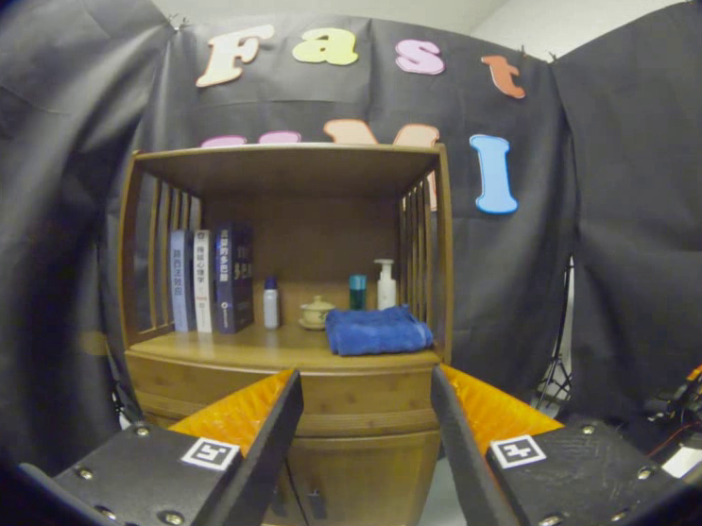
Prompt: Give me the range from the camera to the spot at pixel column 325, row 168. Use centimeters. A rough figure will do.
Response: 57 centimeters or so.

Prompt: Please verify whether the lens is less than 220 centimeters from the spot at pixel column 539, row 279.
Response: yes

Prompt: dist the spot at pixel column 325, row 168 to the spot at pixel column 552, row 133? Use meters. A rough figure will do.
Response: Around 0.96 meters, point to point.

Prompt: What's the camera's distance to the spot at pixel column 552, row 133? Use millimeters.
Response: About 906 millimeters.

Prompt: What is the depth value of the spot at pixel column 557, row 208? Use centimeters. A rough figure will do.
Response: 93 centimeters.

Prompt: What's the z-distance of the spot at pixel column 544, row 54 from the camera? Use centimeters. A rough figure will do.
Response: I'd say 97 centimeters.

